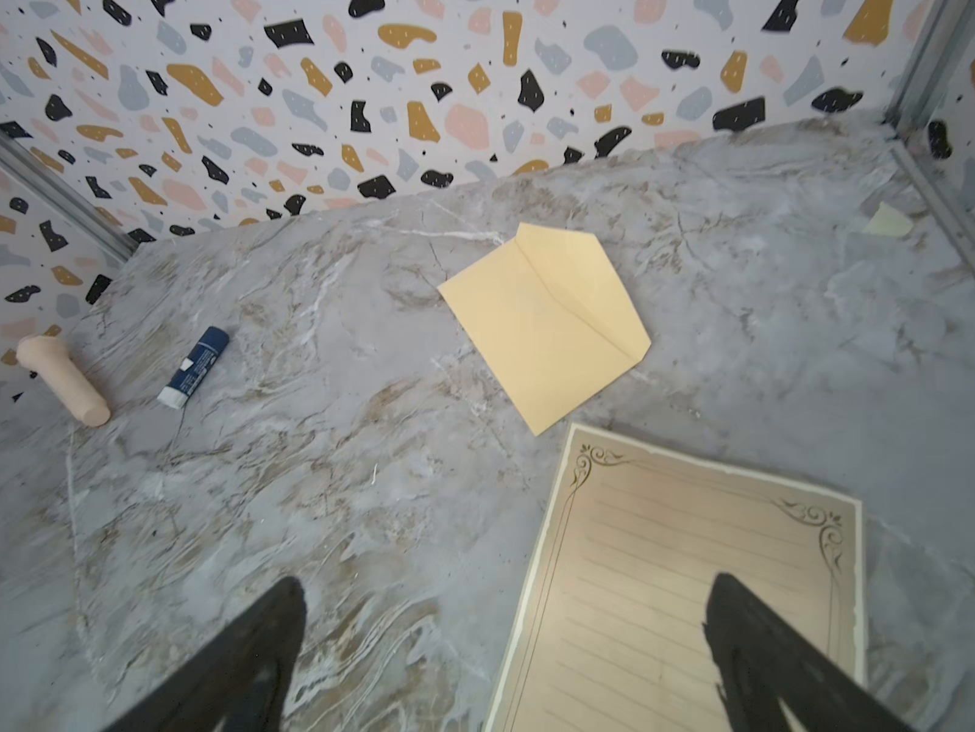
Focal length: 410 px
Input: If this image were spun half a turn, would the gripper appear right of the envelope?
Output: yes
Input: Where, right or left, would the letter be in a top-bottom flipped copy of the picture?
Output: right
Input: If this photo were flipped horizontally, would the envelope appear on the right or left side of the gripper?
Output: left
